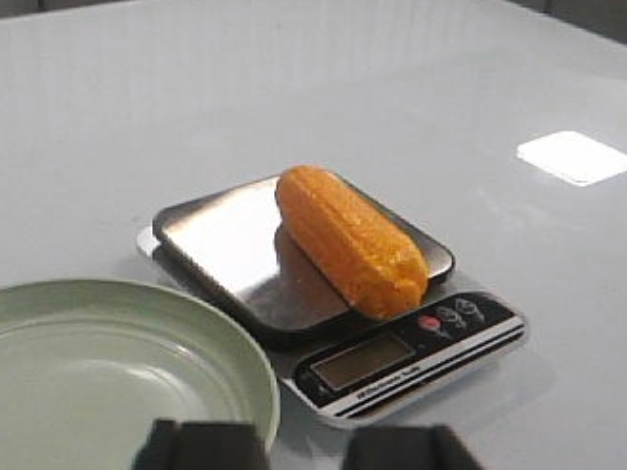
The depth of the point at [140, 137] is 74 cm.
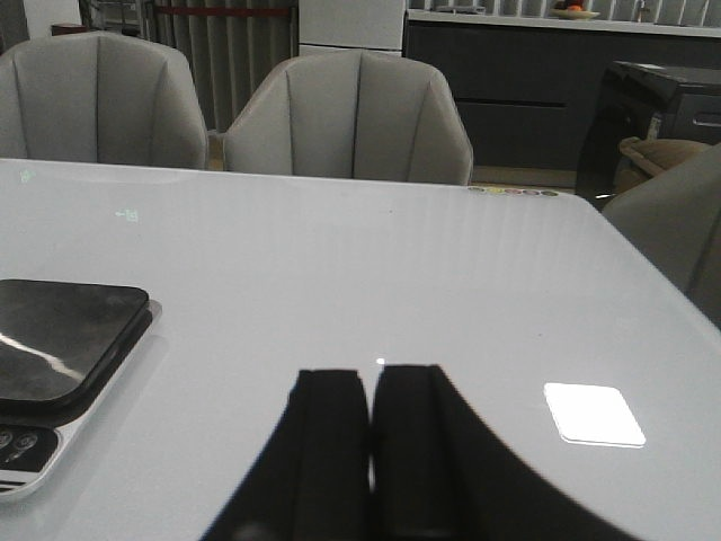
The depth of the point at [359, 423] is 9 cm.
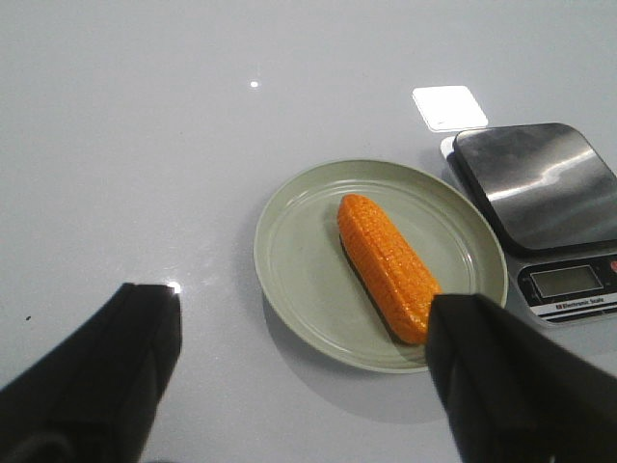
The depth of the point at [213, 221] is 41 cm.
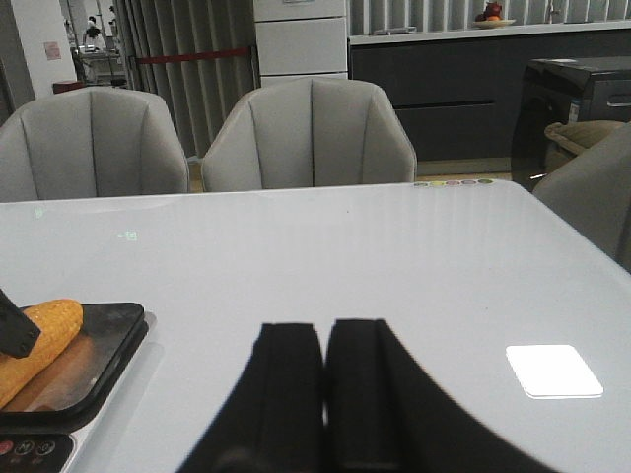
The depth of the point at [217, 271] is 60 cm.
